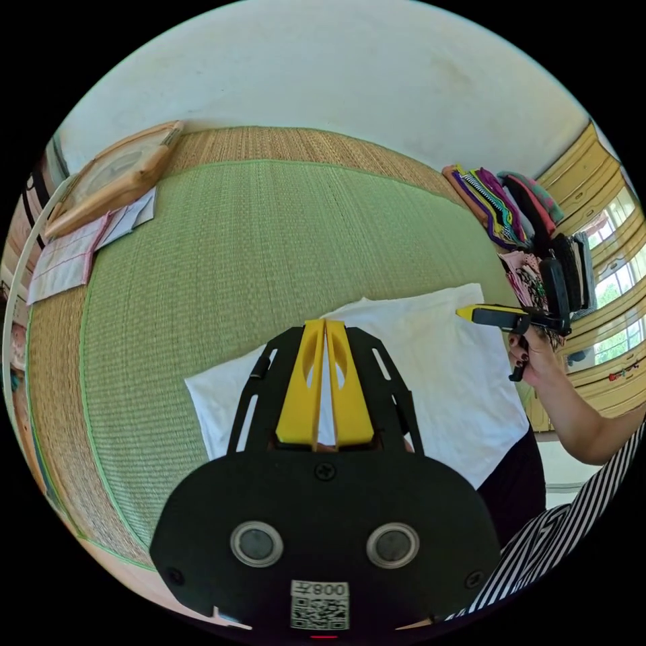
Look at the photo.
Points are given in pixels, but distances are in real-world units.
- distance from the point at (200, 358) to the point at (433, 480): 28.3 centimeters
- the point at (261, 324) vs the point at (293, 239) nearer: the point at (261, 324)
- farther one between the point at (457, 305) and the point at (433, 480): the point at (457, 305)
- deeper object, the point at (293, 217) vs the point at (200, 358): the point at (293, 217)
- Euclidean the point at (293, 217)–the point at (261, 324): 23.5 centimeters
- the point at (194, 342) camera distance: 23.3 centimeters
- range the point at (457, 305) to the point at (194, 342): 54.4 centimeters
